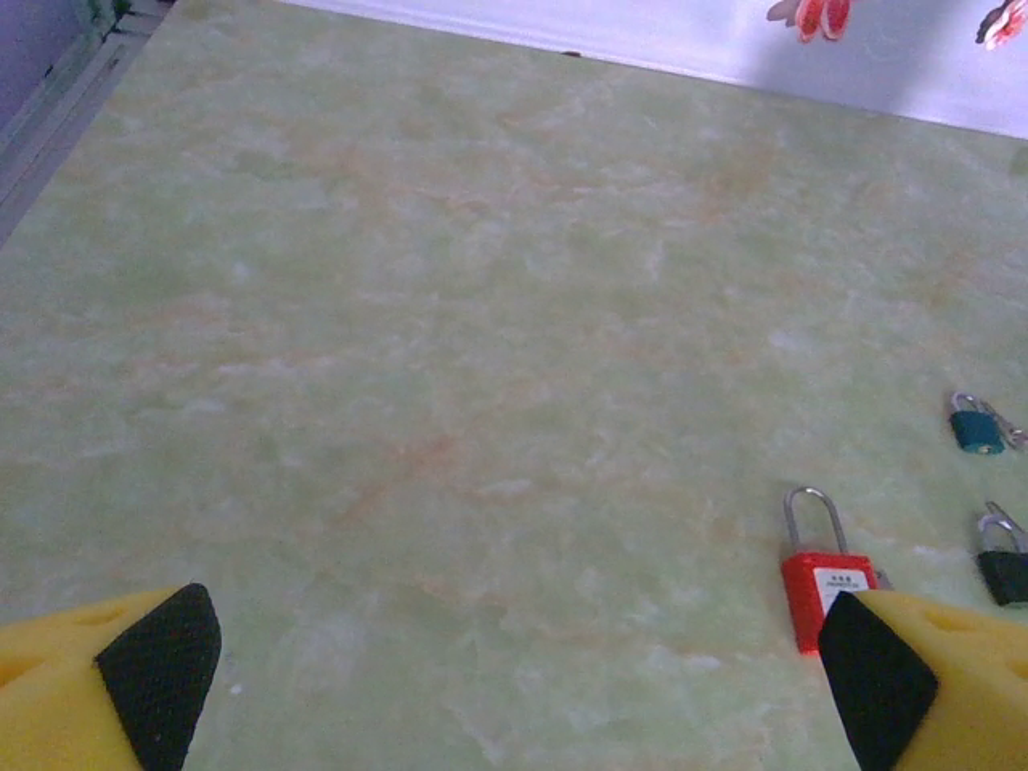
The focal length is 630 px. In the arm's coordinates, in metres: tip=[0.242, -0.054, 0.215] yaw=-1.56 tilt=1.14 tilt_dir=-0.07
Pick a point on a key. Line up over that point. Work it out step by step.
Key: pixel (1004, 572)
Going straight down, the gripper lands at: (436, 740)
Offset right in the image ≈ 0.292 m
Offset up in the image ≈ 0.087 m
Image right, in the arm's axes = (cos(yaw), sin(yaw)) = (cos(-1.56), sin(-1.56)) = (0.011, -1.000)
Image up, in the arm's axes = (-sin(yaw), cos(yaw)) = (1.000, 0.011)
Move = offset right × image right + offset up × image up = 0.292 × (0.011, -1.000) + 0.087 × (1.000, 0.011) = (0.090, -0.291) m
Goal = tip + move = (0.242, -0.054) + (0.090, -0.291) = (0.332, -0.345) m
Length of the move = √(0.090² + (-0.291)²) = 0.305 m
Lined up before moving (within 0.02 m)? 0.305 ≥ 0.02, so no
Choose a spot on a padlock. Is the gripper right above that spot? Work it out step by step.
Padlock: pixel (823, 571)
Going straight down, the gripper lands at: (436, 740)
Offset right in the image ≈ 0.180 m
Offset up in the image ≈ 0.077 m
Image right, in the arm's axes = (cos(yaw), sin(yaw)) = (cos(-1.56), sin(-1.56)) = (0.011, -1.000)
Image up, in the arm's axes = (-sin(yaw), cos(yaw)) = (1.000, 0.011)
Move = offset right × image right + offset up × image up = 0.180 × (0.011, -1.000) + 0.077 × (1.000, 0.011) = (0.079, -0.179) m
Goal = tip + move = (0.242, -0.054) + (0.079, -0.179) = (0.321, -0.233) m
Length of the move = √(0.079² + (-0.179)²) = 0.196 m
Lined up (within 0.02 m)? 0.196 ≥ 0.02, so no
